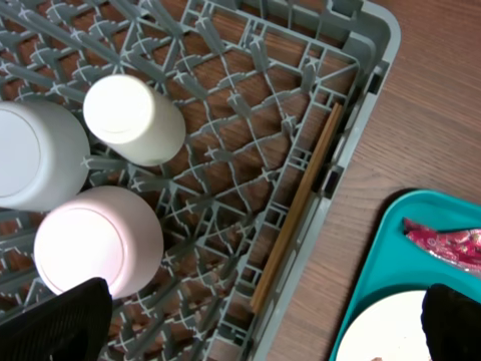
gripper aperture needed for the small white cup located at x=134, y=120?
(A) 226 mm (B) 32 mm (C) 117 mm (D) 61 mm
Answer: (D)
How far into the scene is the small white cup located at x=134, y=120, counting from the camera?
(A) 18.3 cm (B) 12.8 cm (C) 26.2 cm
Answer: (C)
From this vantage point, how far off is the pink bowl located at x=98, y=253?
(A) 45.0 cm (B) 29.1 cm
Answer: (B)
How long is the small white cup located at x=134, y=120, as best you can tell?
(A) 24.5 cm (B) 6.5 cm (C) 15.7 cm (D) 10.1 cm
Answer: (D)
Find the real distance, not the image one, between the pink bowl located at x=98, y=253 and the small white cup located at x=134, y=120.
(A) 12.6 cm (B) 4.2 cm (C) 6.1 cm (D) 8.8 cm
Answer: (A)
